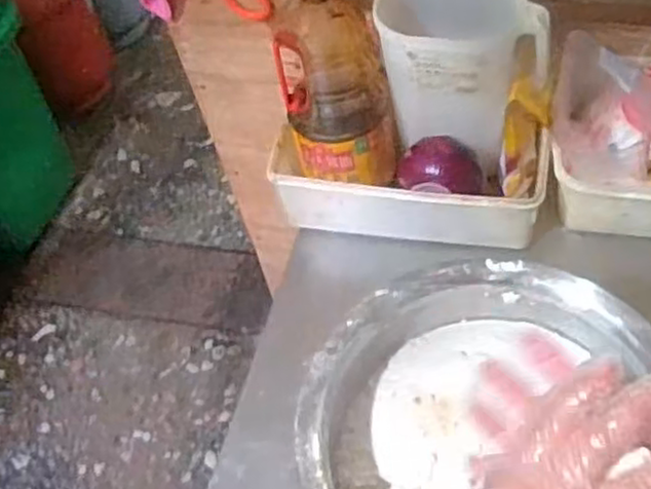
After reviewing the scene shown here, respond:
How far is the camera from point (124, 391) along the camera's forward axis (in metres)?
1.757

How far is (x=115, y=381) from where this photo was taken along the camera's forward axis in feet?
5.842

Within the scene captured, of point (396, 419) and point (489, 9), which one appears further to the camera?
point (489, 9)

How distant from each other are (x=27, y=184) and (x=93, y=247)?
0.778ft

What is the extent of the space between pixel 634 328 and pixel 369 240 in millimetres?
350

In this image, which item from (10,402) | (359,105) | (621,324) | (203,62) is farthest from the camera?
(10,402)

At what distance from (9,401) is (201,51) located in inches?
43.58

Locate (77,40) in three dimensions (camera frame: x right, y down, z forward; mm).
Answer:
(-692, -575, 2129)

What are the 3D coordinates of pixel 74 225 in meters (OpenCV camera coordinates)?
(-0.673, -0.054, 2.075)

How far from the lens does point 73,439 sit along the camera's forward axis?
1.711 meters

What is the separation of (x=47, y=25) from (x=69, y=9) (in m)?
0.101

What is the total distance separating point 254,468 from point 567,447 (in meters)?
0.409

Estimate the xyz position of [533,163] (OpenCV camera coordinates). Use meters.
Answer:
(0.230, -0.089, 0.806)

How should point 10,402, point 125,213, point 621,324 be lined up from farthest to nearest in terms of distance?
point 125,213
point 10,402
point 621,324

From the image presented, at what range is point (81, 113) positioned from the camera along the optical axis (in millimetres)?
2157

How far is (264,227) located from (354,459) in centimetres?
75.9

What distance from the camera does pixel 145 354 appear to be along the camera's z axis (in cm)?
180.8

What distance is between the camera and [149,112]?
2299mm

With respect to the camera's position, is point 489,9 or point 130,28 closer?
point 489,9

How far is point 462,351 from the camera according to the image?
2.168 feet

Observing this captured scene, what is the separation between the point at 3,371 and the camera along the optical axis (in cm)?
184.0

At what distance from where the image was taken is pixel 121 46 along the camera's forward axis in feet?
7.490

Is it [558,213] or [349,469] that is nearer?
[349,469]
